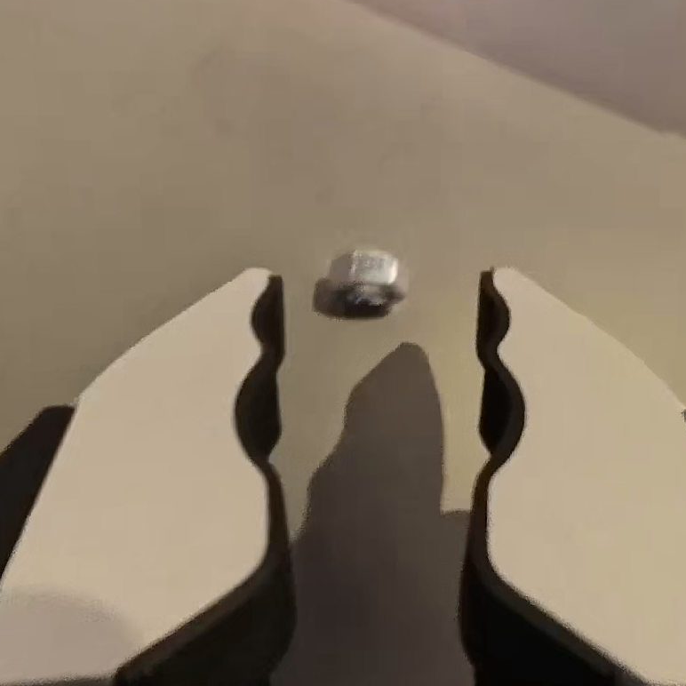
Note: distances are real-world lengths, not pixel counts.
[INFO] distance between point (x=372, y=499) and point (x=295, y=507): 1.7cm
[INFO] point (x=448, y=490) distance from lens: 16.3cm
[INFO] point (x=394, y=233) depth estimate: 17.9cm
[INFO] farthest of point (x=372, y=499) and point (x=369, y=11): point (x=369, y=11)
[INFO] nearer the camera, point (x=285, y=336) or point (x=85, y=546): point (x=85, y=546)
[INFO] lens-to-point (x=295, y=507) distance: 16.0cm
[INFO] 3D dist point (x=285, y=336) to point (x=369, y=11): 9.6cm
